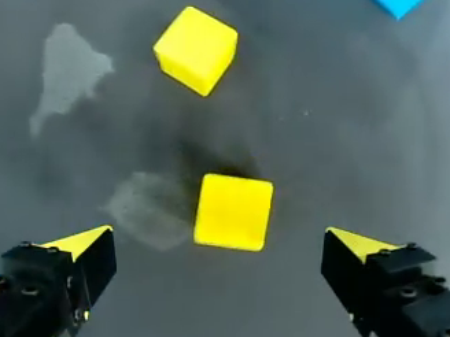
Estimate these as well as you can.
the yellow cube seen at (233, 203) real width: 3.1 cm
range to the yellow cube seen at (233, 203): 12.0 cm
